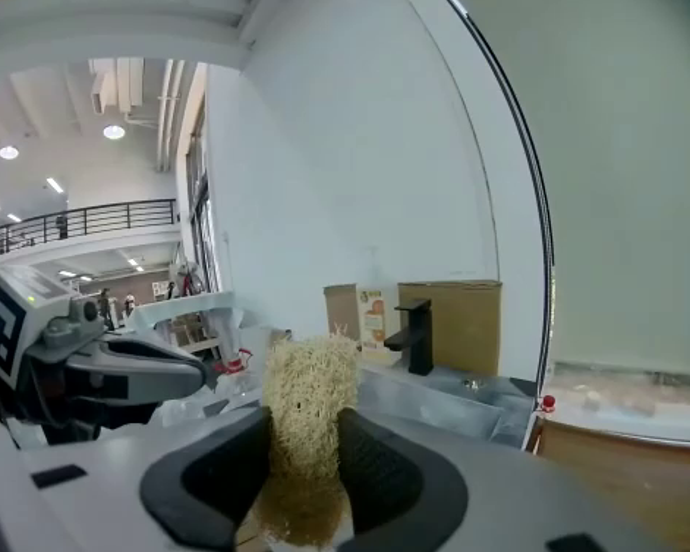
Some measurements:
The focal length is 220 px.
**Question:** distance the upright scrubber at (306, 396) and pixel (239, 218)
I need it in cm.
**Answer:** ~173.3cm

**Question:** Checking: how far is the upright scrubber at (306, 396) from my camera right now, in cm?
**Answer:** ~8.7cm

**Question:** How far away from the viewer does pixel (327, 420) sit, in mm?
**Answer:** ~83mm

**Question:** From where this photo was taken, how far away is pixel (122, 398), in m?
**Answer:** ~0.090m

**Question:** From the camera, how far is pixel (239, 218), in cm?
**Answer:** ~155.4cm

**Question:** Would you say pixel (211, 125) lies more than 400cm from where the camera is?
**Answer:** no

